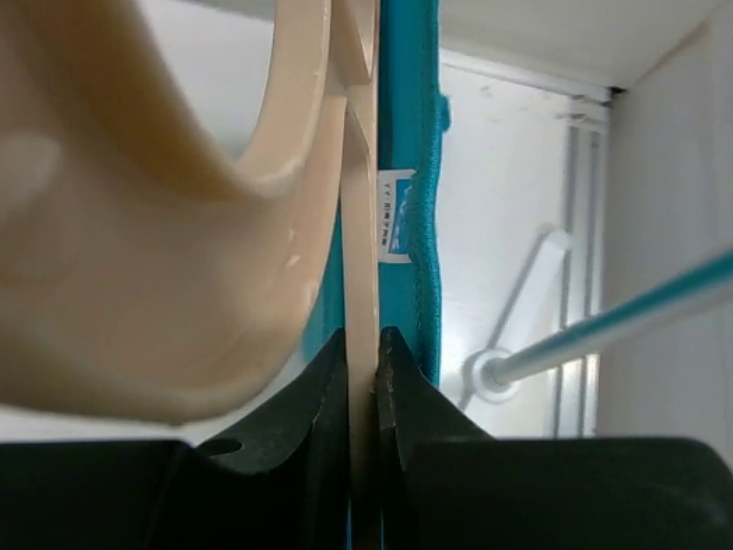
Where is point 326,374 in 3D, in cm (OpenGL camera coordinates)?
(-0.8, -1.9, -10.7)

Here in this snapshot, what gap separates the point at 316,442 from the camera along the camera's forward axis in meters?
0.075

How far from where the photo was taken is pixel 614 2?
581 mm

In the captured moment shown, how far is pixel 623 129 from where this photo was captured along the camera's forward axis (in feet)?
2.321

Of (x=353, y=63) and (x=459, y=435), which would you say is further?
(x=353, y=63)

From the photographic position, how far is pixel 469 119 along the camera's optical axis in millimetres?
682

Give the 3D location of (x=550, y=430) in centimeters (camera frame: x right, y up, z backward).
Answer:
(20.1, -17.0, -59.8)

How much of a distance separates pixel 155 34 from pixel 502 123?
1.416ft

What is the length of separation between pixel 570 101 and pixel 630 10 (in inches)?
5.58

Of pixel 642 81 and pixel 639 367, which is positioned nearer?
pixel 639 367

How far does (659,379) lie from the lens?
556 mm

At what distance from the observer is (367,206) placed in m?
0.128

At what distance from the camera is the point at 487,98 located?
2.277 feet

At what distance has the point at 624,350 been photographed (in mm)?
625

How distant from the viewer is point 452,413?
0.288 feet

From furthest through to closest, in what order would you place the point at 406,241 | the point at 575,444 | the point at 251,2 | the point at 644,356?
the point at 251,2 → the point at 644,356 → the point at 406,241 → the point at 575,444

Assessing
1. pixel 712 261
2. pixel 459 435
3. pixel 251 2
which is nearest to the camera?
pixel 459 435

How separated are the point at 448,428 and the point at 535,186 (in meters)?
0.636

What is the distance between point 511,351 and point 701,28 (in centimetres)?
41.0

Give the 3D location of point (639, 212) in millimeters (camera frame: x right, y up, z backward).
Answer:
(324, 75, -639)

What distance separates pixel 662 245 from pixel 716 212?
0.081 meters

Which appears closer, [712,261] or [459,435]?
[459,435]

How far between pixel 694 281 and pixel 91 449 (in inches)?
10.13
